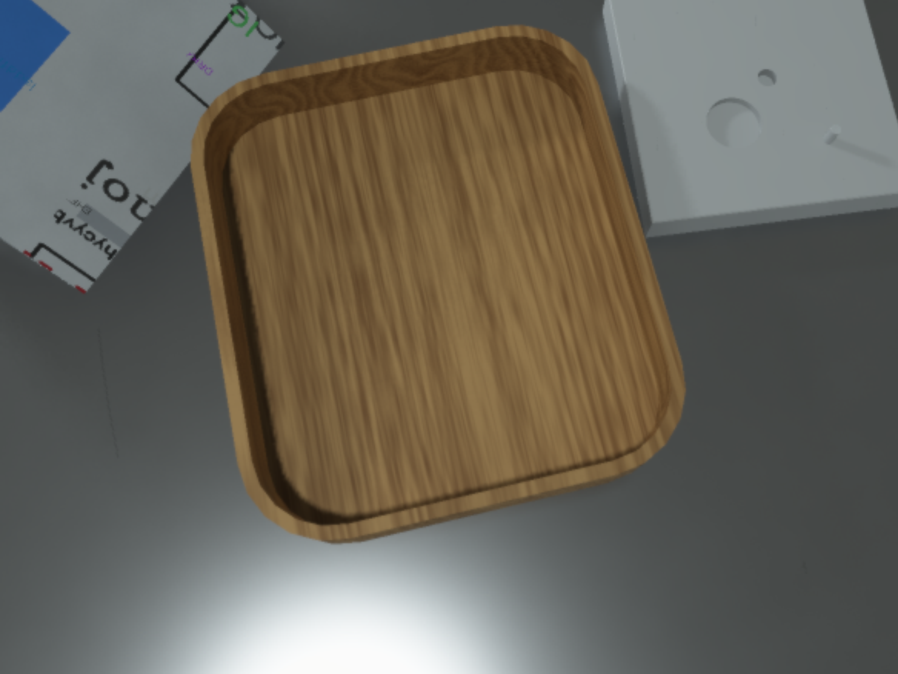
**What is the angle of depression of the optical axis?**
75 degrees

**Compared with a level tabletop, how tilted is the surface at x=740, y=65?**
0 degrees

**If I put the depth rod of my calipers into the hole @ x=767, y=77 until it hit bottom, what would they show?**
0.005m

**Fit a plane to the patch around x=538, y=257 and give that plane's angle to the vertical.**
90 degrees

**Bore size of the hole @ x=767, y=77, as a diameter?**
0.008m

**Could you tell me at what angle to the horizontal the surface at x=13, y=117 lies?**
39 degrees

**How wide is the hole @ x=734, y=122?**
0.022m

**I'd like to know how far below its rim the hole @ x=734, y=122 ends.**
0.004m

